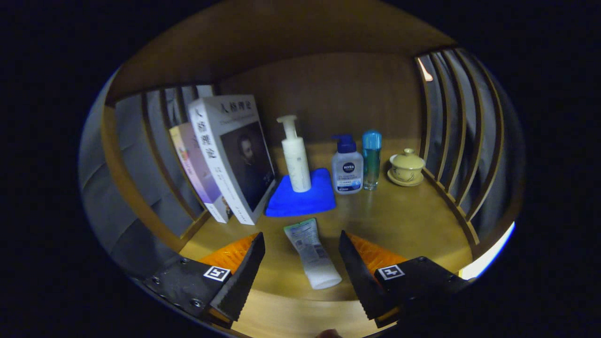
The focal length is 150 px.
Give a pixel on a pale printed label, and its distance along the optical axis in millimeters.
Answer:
(312, 254), 175 millimeters

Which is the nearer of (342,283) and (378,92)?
(342,283)

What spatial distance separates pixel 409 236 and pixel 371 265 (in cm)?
17.3

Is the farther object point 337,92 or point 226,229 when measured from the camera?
point 337,92

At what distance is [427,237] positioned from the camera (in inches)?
6.76

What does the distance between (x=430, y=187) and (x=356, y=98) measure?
0.302 m

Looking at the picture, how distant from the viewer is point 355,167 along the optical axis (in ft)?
0.931

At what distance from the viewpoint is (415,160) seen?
0.894ft

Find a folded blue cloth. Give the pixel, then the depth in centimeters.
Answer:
(303, 199), 29.6 centimeters

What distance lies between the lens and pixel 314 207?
28.2cm

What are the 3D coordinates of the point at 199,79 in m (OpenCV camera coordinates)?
(-0.262, -0.275, 0.236)

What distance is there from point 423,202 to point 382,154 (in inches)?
7.04

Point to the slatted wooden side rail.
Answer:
(446, 140)

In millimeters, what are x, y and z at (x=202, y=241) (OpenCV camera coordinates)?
(-210, 157, 238)

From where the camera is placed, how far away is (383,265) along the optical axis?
0.076m

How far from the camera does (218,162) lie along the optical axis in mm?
208

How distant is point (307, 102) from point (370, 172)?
0.768ft

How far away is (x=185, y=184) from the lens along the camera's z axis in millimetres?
610

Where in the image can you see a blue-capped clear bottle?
(372,159)

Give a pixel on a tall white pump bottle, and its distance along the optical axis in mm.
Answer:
[295, 157], 294 mm

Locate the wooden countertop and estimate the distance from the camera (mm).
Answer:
(404, 220), 222 mm

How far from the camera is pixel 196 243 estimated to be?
0.758 ft

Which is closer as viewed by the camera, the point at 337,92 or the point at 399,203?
the point at 399,203
